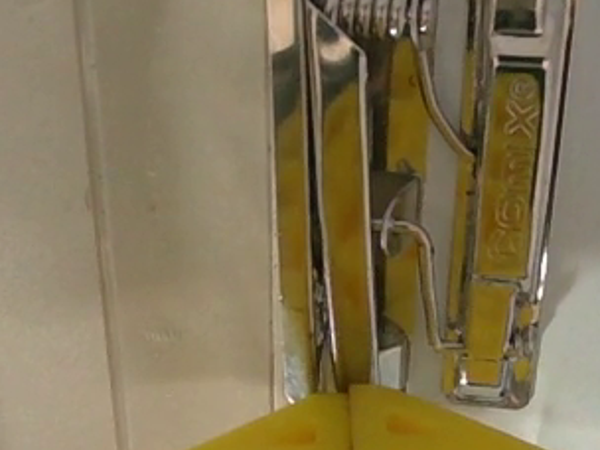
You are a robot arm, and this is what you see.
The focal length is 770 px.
i need the depth for the spot at pixel x=537, y=225
Report lengths in centimetres.

Roughly 8.5 cm.

Depth reading at the metal clip @ x=518, y=117, in centimetres?

Roughly 7.9 cm.

Tell me the distance from the camera to the spot at pixel x=42, y=196. Report lengths in centimetres.

Roughly 9.0 cm.

What's the distance from my viewpoint to the spot at pixel x=456, y=111, in centimetres?

Roughly 8.2 cm.

6 cm — is the spot at pixel x=585, y=445 closer than that to the camera?

Nope.

